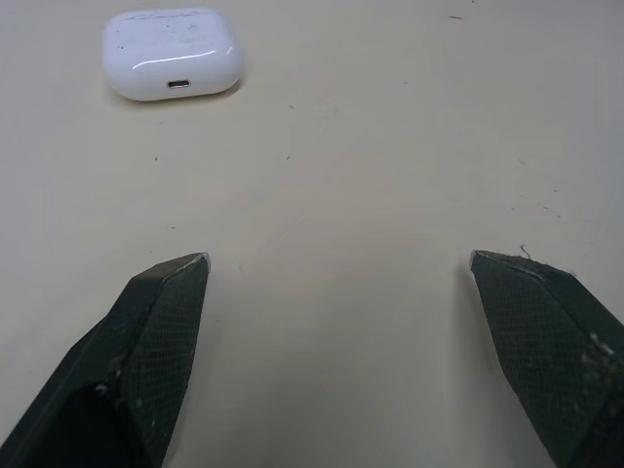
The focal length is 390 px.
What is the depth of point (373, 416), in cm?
8.8
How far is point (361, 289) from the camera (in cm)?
10.6
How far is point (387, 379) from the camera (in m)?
0.093
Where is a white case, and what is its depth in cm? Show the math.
Location: (180, 53)
Opposite edges: (103, 60), (239, 46)
Size in the image = √((239 - 103)² + (60 - 46)²) = 137 px
Real size ≈ 4.8 cm
Depth = focal length × real size / size in the image = 390 × 4.8 / 137 = 13.7 cm
